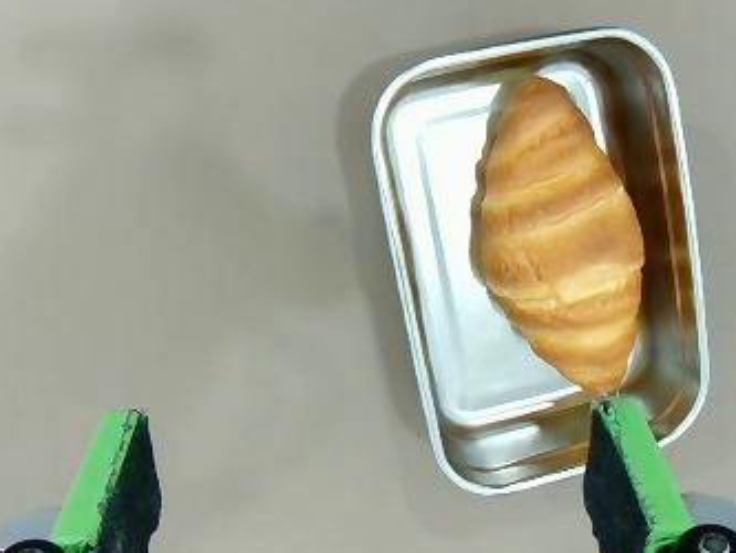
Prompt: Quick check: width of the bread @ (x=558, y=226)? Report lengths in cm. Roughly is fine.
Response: Something like 7 cm.

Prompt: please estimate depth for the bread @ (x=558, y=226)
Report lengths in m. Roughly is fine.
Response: Close to 0.32 m.

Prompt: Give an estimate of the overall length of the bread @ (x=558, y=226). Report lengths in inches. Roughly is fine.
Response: I make the bread @ (x=558, y=226) about 5 in.

